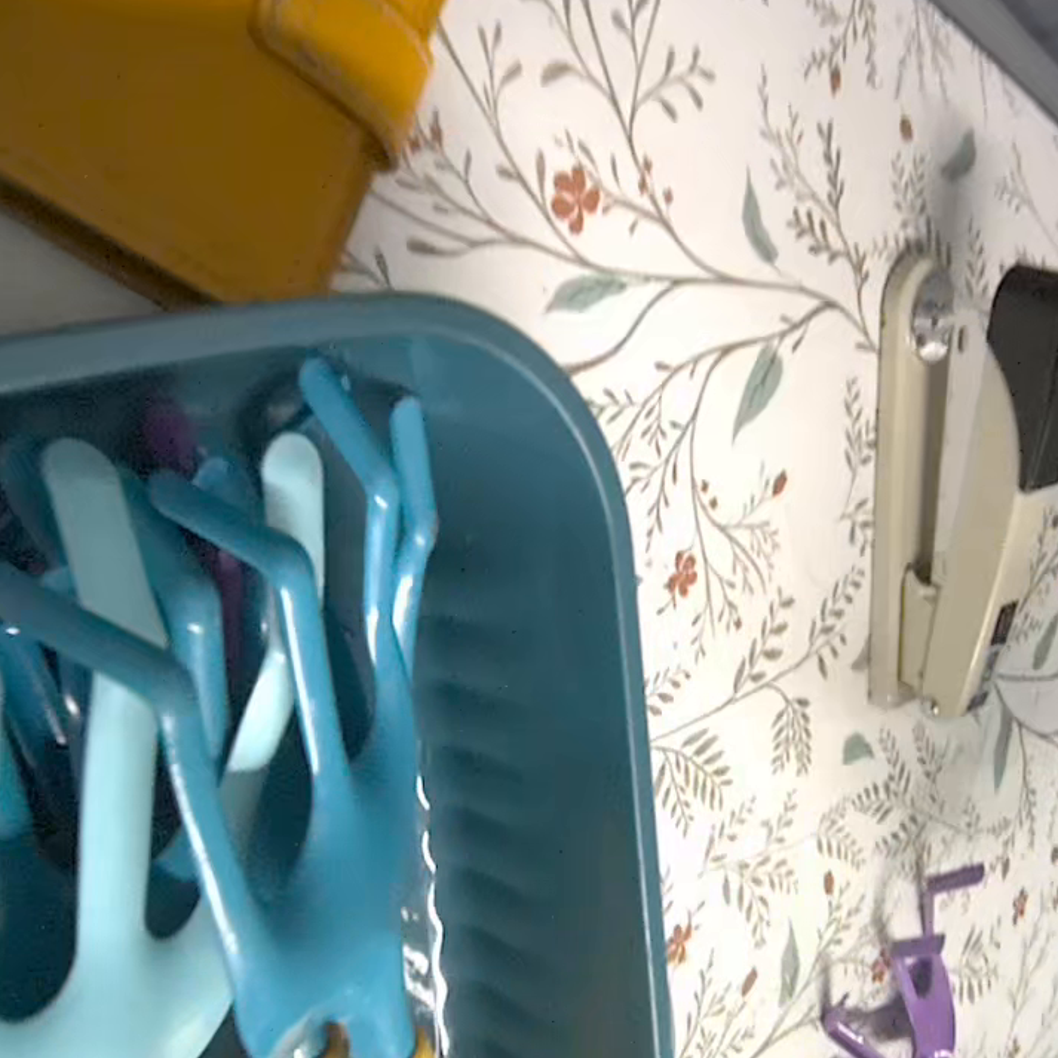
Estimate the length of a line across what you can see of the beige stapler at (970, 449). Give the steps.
Physical span ≈ 13.3 cm
Opposite edges: (932, 706), (994, 294)
Span in the image = √((994 - 932)² + (706 - 294)²) = 417 px
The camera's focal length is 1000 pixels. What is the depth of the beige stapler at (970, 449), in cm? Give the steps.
Distance = focal length × physical span / span in the image = 1000 × 13.3 / 417 = 31.9 cm
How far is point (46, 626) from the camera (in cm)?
13.1
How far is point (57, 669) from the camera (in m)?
0.15
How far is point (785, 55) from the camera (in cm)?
29.2
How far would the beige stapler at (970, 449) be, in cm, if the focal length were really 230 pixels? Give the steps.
Distance = focal length × physical span / span in the image = 230 × 13.3 / 417 = 7.3 cm
